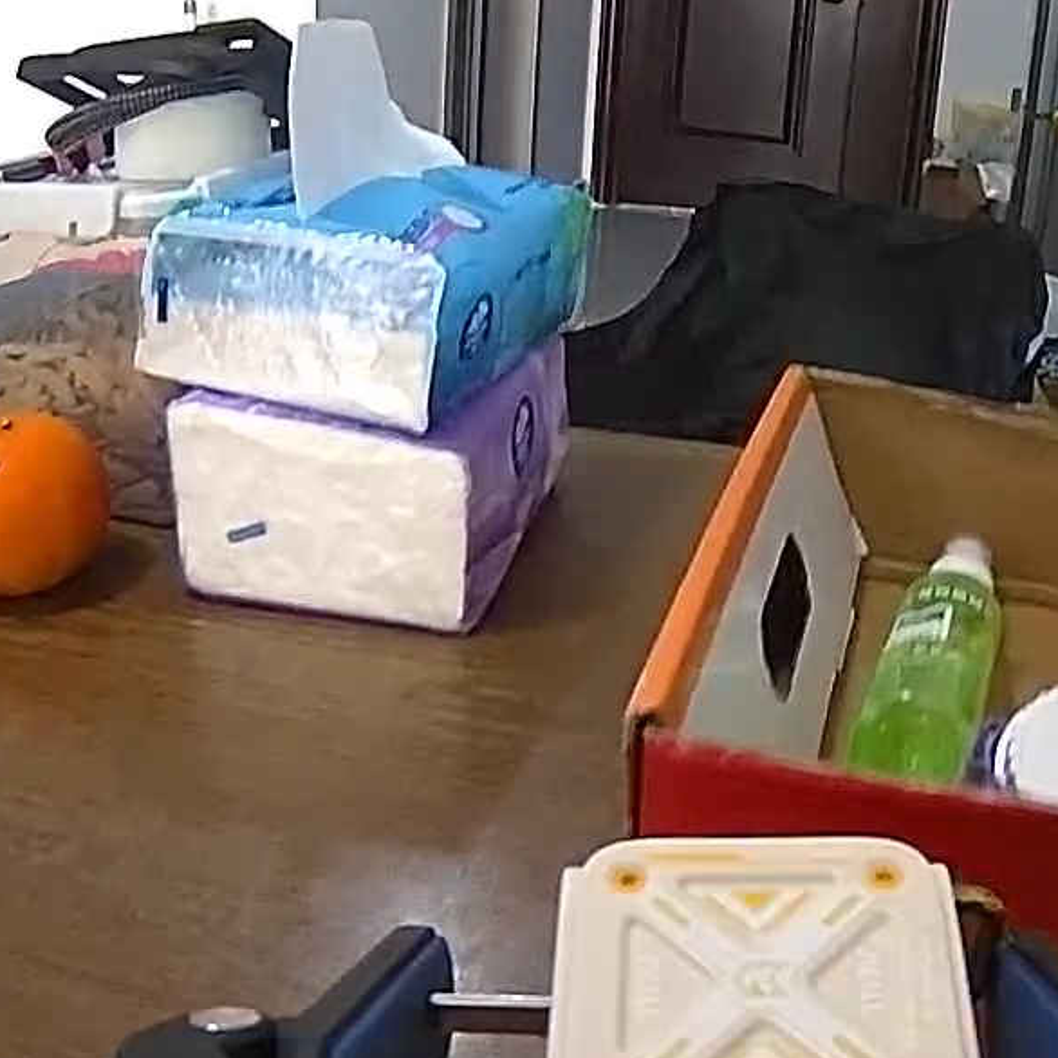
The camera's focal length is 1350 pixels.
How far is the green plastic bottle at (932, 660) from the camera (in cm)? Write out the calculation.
Real size ~ 3.2 cm
Edges: (881, 643), (992, 681)
Size in pixels = sqrt((992 - 881)**2 + (681 - 643)**2) = 117 px
Distance from the camera = focal length * real size / size in pixels = 1350 * 3.2 / 117 = 36.9 cm
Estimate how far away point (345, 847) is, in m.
0.318
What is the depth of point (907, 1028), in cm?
12.2
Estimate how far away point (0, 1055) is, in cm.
24.2
